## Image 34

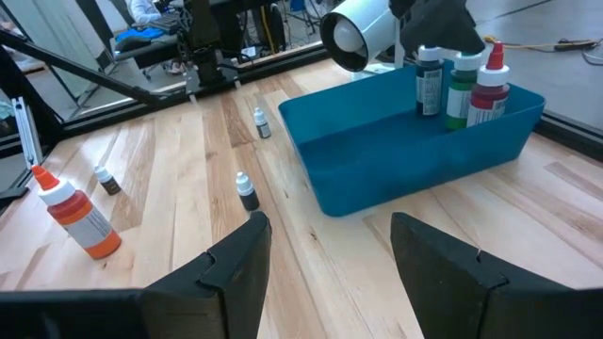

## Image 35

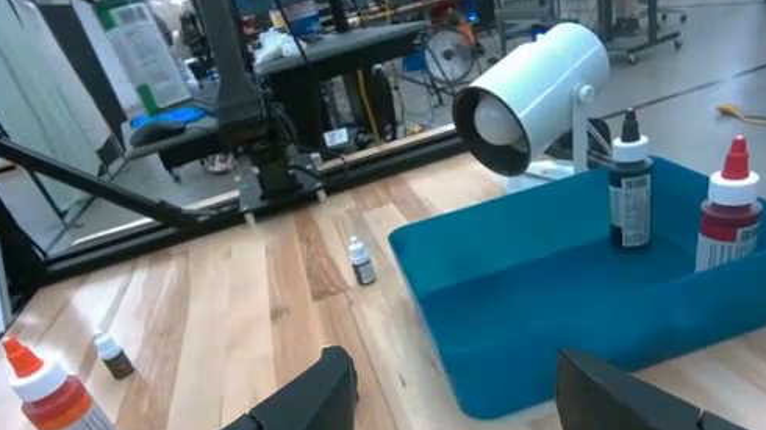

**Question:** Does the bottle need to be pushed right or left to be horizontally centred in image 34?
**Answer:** right

